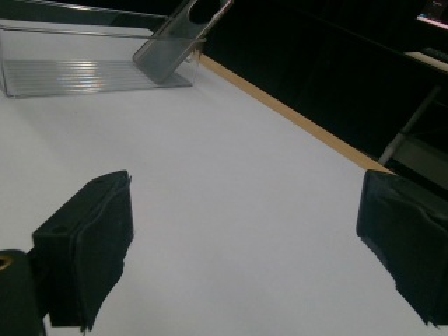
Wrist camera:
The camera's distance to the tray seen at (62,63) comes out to 12.9 inches.
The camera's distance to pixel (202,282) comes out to 8.2 inches.
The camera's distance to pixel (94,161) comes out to 10.7 inches.
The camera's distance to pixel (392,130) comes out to 63.1 inches.
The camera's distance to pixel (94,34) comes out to 12.8 inches.
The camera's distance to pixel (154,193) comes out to 10.3 inches.
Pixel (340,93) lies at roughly 63.8 inches from the camera.
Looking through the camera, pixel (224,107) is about 17.6 inches away.
